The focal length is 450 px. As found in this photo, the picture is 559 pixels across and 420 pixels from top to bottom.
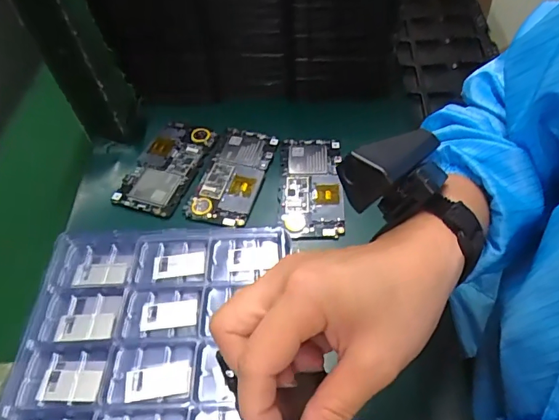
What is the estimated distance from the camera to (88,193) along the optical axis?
48.2 cm

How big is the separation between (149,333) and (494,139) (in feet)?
0.960

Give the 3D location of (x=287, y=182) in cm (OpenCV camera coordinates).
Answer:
(0.8, -2.9, 47.7)

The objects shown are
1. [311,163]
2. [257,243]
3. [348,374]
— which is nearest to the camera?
[348,374]

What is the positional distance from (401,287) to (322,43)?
0.358 metres

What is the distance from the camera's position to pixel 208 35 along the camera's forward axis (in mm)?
499

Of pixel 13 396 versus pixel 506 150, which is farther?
pixel 13 396

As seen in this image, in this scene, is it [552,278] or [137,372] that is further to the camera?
[137,372]

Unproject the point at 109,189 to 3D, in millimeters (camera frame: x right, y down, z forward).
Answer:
(-177, -22, 485)

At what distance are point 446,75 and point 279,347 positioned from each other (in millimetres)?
811

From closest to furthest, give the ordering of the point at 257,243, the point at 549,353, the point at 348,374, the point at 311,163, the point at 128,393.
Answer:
the point at 348,374, the point at 549,353, the point at 128,393, the point at 257,243, the point at 311,163

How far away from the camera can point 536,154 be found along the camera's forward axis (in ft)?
0.901

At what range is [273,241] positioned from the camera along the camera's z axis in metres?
0.416

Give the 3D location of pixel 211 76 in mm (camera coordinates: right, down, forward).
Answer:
(-82, -161, 547)

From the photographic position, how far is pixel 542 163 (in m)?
0.279

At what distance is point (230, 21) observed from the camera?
482 mm

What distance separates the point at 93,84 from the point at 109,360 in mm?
252

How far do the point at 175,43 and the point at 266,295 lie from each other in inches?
15.10

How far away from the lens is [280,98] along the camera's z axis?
56.6 cm

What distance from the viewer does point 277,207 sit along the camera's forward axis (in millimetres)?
457

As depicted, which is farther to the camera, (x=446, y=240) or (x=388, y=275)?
(x=446, y=240)

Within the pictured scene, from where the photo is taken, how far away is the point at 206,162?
504 mm

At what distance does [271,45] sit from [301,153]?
129 mm
